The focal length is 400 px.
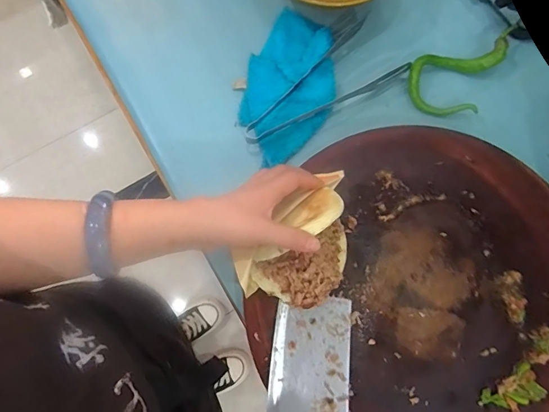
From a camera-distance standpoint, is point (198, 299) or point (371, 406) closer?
point (371, 406)

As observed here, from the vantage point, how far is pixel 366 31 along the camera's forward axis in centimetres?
56.1

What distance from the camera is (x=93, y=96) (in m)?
1.451

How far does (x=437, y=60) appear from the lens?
52.9cm

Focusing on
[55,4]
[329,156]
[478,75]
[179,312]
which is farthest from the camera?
[179,312]

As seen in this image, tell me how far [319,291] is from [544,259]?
259mm

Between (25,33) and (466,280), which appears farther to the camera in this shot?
(25,33)

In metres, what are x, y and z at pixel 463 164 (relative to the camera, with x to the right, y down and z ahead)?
(0.222, -0.048, 0.473)

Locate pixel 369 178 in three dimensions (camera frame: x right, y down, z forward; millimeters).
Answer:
(110, -32, 468)

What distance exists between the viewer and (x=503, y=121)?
54.0 cm

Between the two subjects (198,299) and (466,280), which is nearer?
(466,280)

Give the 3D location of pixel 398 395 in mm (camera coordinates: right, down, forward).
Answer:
(128, 195, 415)

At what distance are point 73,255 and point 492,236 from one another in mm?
426

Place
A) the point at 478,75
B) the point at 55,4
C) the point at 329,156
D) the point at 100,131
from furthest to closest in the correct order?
the point at 100,131
the point at 55,4
the point at 478,75
the point at 329,156

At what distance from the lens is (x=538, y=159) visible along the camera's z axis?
20.71 inches

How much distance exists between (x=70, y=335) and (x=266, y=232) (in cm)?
16.9

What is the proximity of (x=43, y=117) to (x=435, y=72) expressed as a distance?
4.608 feet

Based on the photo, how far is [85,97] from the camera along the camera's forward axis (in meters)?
1.456

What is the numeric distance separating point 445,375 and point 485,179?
224 mm

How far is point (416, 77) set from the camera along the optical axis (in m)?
0.516

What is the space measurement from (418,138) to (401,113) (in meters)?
0.064

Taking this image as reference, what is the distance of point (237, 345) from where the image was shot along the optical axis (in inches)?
49.82

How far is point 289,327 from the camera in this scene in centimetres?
42.0
